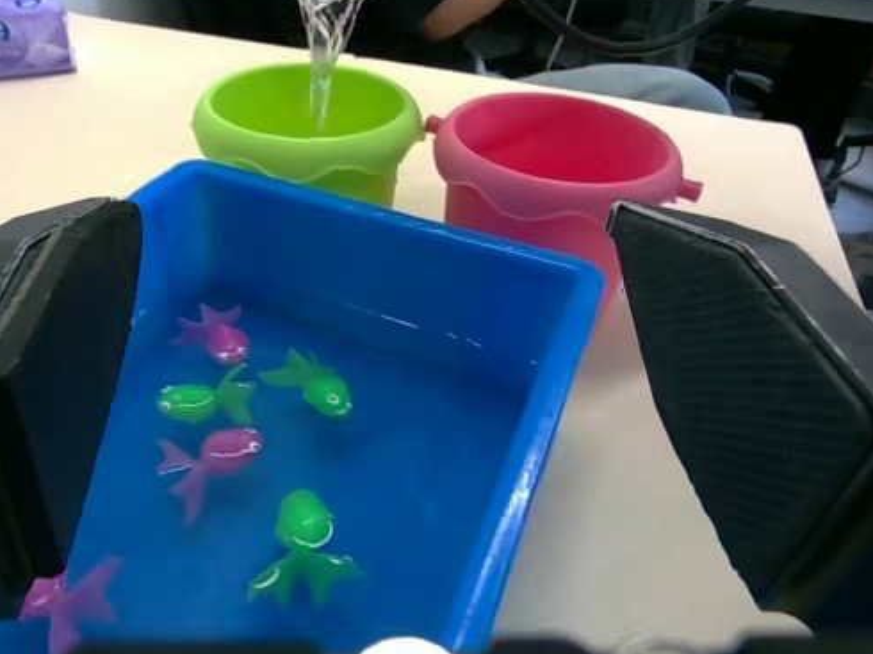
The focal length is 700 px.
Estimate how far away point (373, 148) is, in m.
0.345
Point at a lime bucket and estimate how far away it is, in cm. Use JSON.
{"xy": [253, 139], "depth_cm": 32.9}
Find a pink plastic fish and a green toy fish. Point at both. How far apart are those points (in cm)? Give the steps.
Pink plastic fish: at (218, 332), depth ≈ 31.9 cm
Green toy fish: at (189, 403), depth ≈ 27.4 cm
Difference in the image plane ≈ 2.4 cm
Depth difference = 31.9 − 27.4 = 4.5 cm
Straight-line distance = √(difference in the image plane² + depth difference²) = √(2.4² + 4.5²) = 5.1 cm
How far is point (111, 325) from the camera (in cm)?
8.4
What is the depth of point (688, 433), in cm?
8.0
